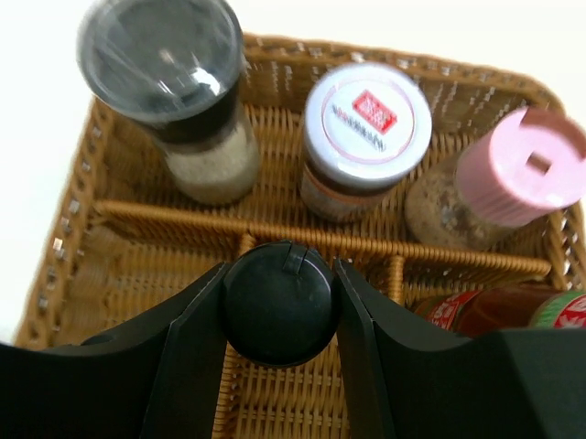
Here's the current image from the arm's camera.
- estimated 3D distance, the wicker tray at column 79, row 184 to the white-lidded jar at column 366, row 114: 162 millimeters
- measured depth of the white-lidded jar at column 366, row 114: 171 millimeters
- distance from camera to the black-capped bottle at column 279, row 315: 113 millimeters
- farther object (the wicker tray at column 79, row 184 | the grinder at column 165, row 63): the wicker tray
